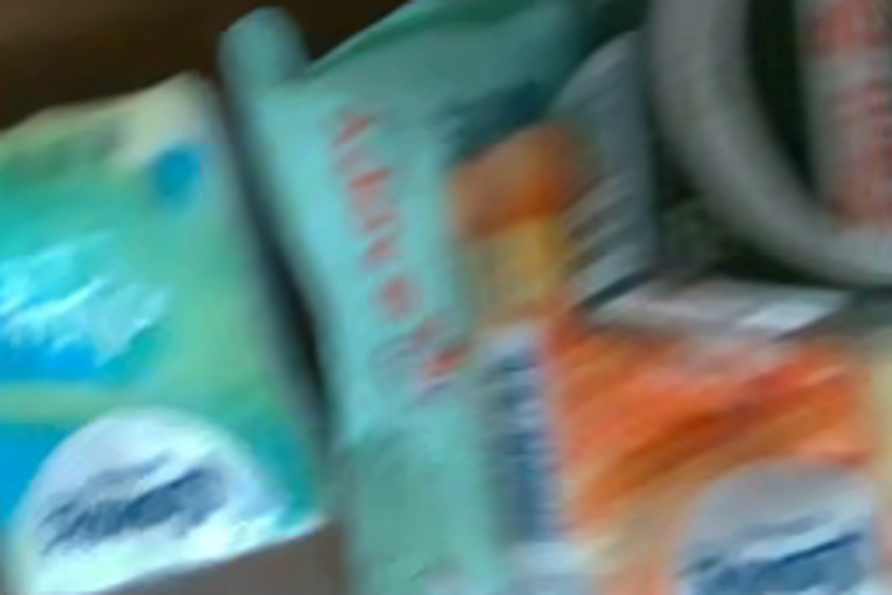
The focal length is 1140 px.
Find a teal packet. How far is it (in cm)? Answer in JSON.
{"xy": [78, 253], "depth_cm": 17.5}
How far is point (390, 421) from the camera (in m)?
0.179
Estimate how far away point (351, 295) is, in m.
0.178
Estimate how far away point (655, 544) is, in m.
0.149
